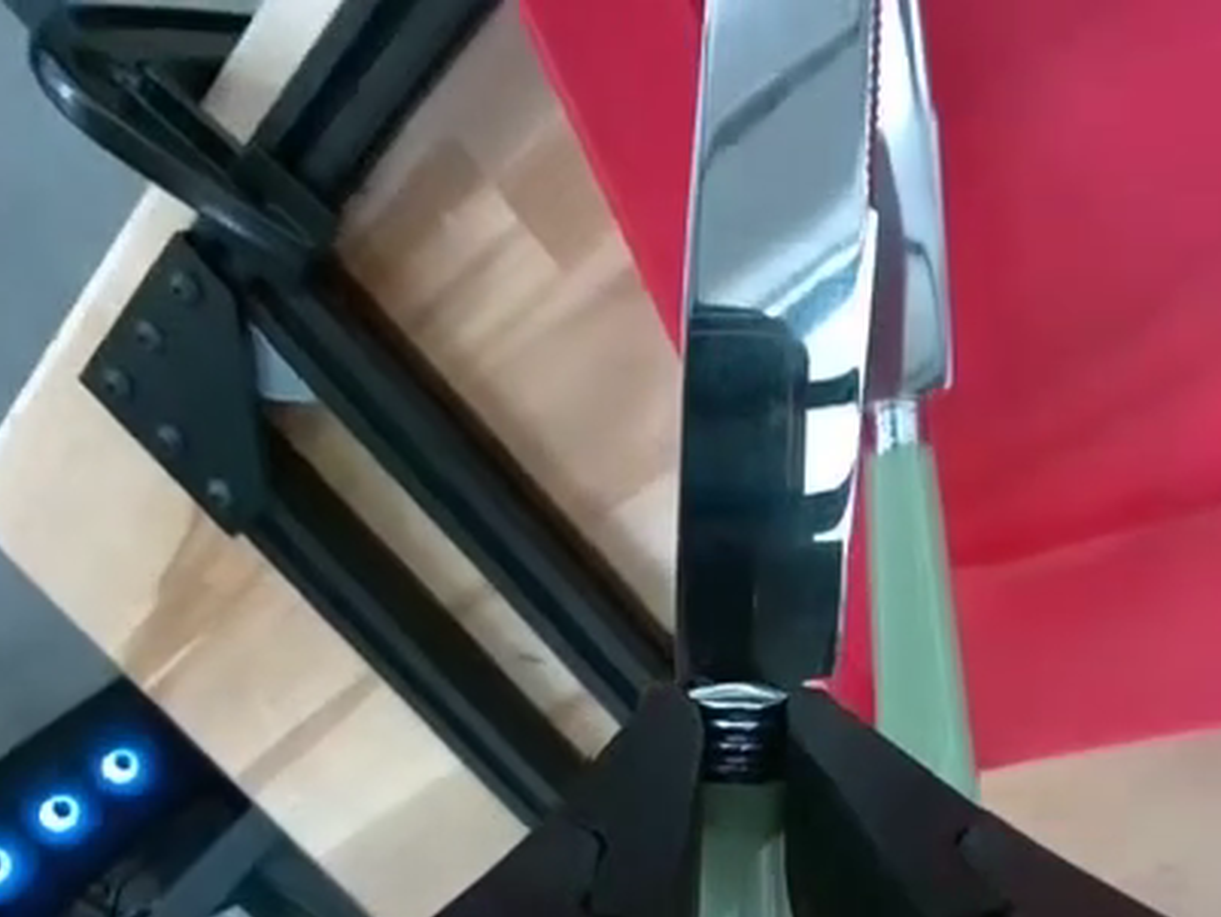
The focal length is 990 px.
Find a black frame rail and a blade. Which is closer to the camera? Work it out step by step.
Black frame rail: pixel (247, 299), depth ≈ 24.5 cm
Blade: pixel (779, 211), depth ≈ 9.6 cm
Compare the depths: 9.6 < 24.5
Answer: blade
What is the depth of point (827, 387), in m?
0.098
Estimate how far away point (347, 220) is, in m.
0.250
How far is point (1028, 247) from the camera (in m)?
0.205
